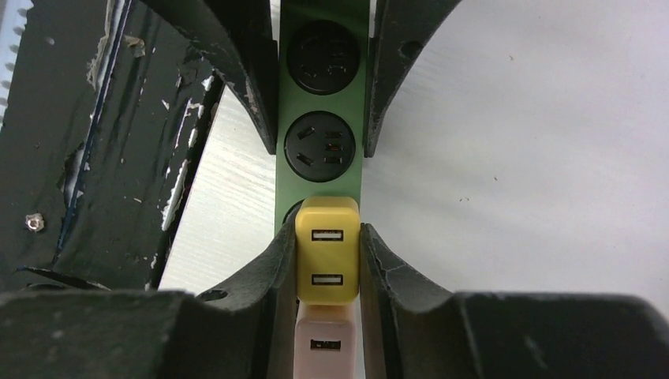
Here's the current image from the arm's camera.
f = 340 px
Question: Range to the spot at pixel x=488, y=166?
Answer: The range from the camera to the spot at pixel x=488, y=166 is 0.206 metres.

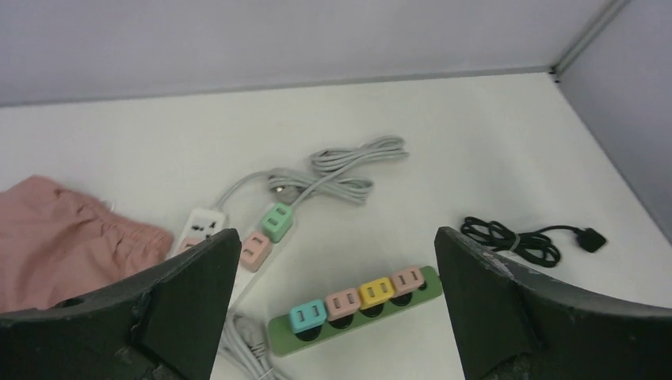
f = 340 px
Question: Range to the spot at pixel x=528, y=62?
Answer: The range from the camera to the spot at pixel x=528, y=62 is 0.821 metres.

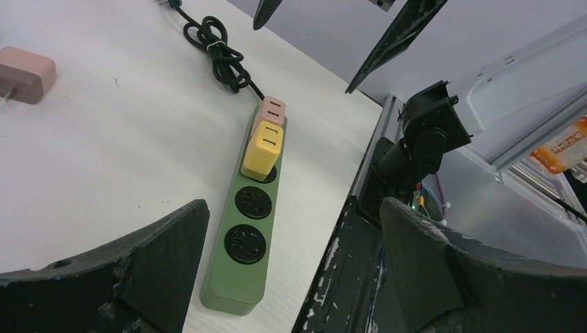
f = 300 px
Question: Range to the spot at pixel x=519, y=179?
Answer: The range from the camera to the spot at pixel x=519, y=179 is 0.701 metres.

